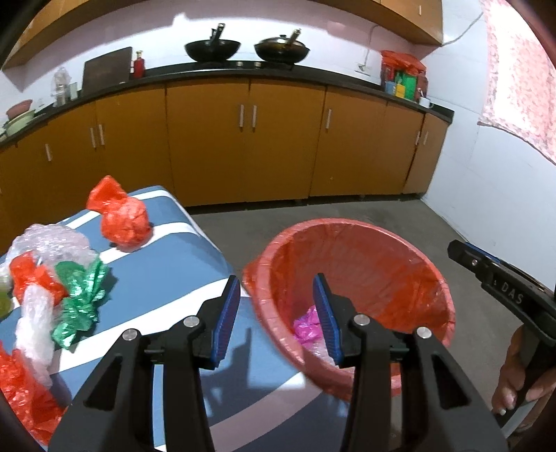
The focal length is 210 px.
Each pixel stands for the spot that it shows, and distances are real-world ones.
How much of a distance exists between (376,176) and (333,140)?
43.4 centimetres

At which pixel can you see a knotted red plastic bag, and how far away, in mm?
(122, 219), 219 mm

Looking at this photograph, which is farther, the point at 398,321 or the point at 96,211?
the point at 398,321

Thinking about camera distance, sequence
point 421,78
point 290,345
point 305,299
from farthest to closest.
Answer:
point 421,78 > point 305,299 > point 290,345

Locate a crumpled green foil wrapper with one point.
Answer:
(82, 303)

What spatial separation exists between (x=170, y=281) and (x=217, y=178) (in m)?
0.899

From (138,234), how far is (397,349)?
11.47 inches

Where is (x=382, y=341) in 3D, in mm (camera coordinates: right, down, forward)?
(37, 40, 61)

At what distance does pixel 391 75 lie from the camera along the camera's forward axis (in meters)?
1.226

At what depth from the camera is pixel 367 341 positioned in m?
0.062

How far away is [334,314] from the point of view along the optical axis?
8.1 cm

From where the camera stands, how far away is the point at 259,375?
0.490 feet

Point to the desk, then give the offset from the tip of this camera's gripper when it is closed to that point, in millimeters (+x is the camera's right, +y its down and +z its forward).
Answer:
(167, 250), offset (-143, -2, 121)

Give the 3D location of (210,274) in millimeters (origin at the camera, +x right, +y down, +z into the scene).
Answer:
(-78, 56, 234)

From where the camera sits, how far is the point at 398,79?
1.240 meters

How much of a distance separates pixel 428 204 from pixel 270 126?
1476 millimetres

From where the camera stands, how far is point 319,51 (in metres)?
1.160

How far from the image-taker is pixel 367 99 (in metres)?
0.946

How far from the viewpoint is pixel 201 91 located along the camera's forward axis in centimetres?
75.8

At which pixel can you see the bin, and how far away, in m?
(358, 292), 0.392 m

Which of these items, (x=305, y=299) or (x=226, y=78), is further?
(x=226, y=78)
